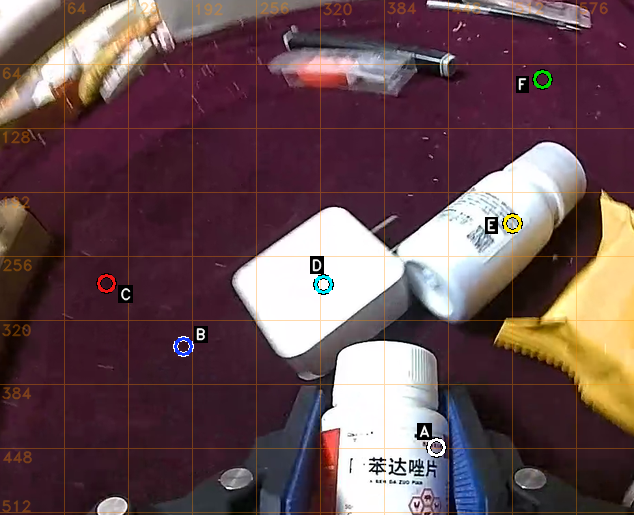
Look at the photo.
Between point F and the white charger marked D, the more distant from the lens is point F.
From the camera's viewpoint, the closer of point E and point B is point E.
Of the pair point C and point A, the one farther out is point C.
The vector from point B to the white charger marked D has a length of seventy-five millimetres.
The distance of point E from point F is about one hundred forty-one millimetres.
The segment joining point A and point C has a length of one hundred ninety-seven millimetres.
